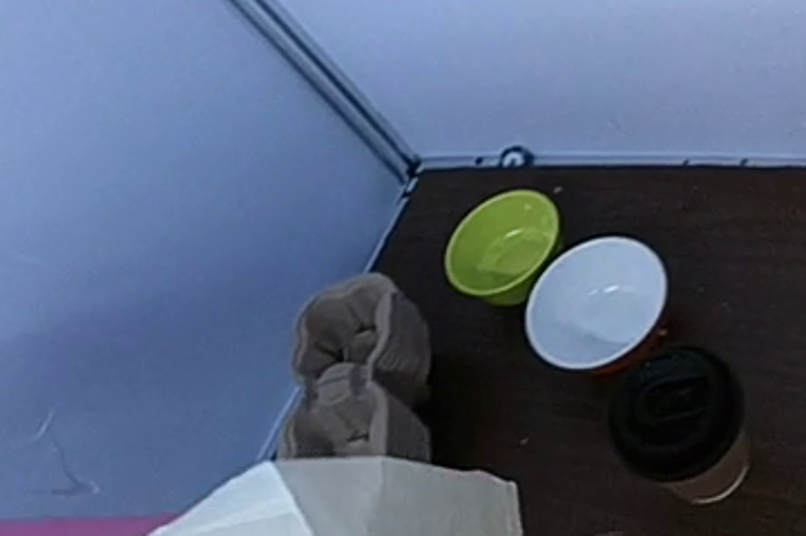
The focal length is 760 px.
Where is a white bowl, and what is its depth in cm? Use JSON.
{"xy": [599, 302], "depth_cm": 60.1}
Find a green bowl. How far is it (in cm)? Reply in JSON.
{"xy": [503, 242], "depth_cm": 71.2}
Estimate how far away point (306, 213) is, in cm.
86.5
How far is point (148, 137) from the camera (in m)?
0.714
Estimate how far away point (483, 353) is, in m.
0.682
